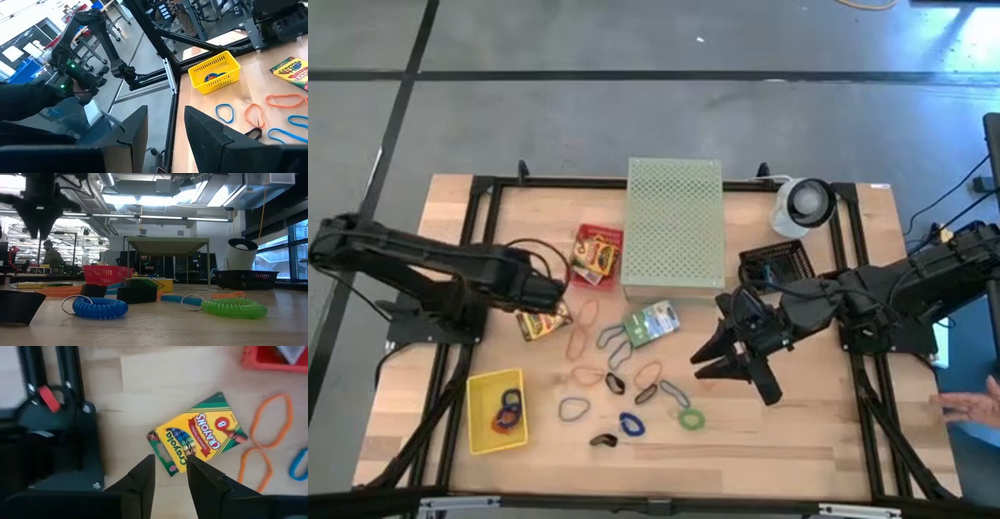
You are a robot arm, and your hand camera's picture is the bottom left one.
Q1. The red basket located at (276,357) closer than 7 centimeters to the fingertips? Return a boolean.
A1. false

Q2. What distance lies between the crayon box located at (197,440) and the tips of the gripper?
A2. 11 centimeters

